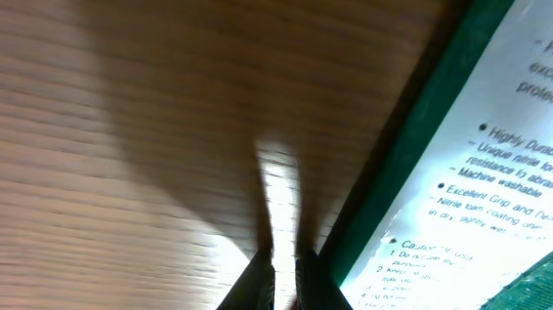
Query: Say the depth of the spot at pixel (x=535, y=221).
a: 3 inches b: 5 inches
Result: a
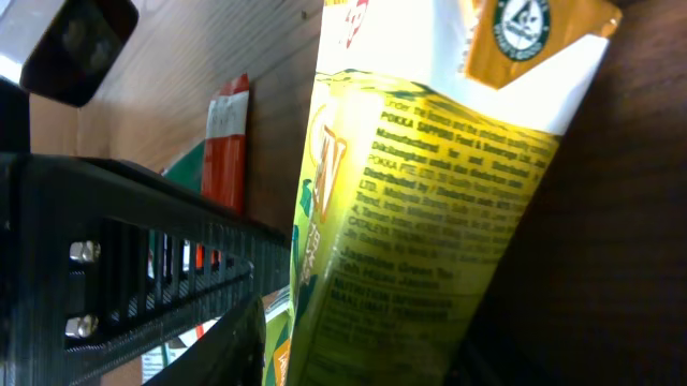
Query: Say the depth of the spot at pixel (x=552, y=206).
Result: 3 inches.
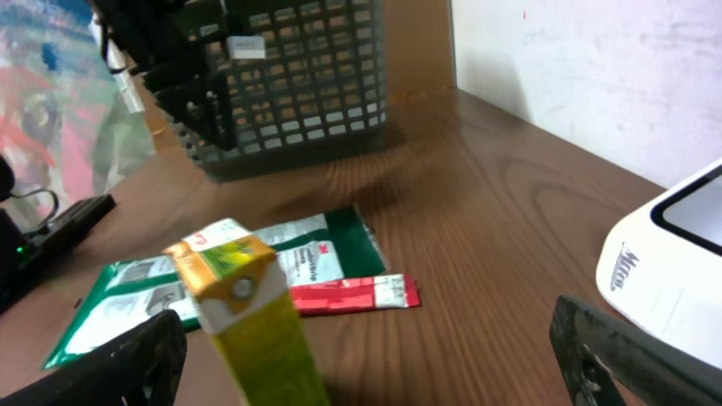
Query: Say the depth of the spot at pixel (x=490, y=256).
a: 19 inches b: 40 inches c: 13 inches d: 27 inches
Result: c
